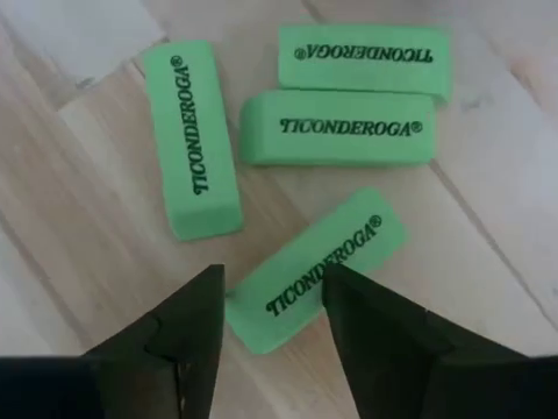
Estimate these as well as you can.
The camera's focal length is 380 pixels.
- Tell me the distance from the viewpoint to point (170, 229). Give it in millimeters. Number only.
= 111
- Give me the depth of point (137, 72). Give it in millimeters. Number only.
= 115
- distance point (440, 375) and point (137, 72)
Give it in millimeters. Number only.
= 112
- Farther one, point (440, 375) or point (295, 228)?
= point (295, 228)
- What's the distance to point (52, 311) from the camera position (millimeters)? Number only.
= 104
